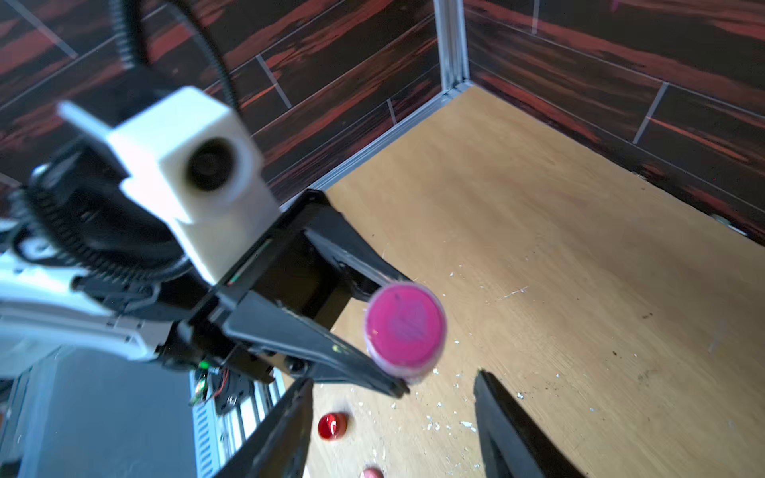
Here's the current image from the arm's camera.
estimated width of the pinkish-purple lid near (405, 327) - 3 cm
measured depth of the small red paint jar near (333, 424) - 40 cm
